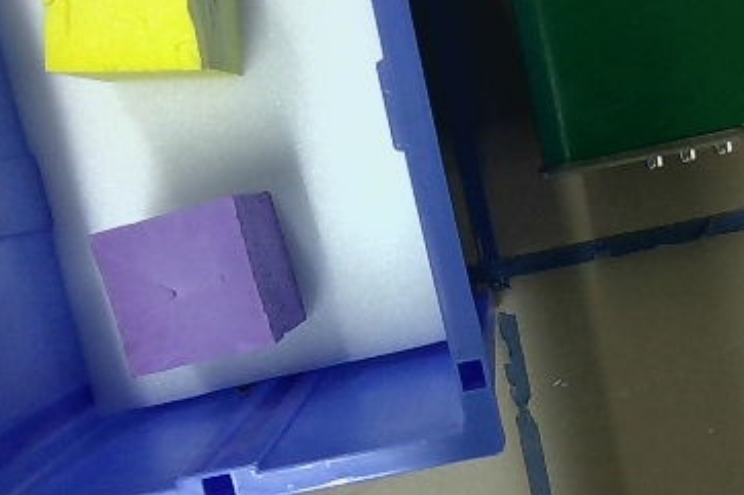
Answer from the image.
depth to the purple block (cm) = 36.7
width across the purple block (cm) = 7.4
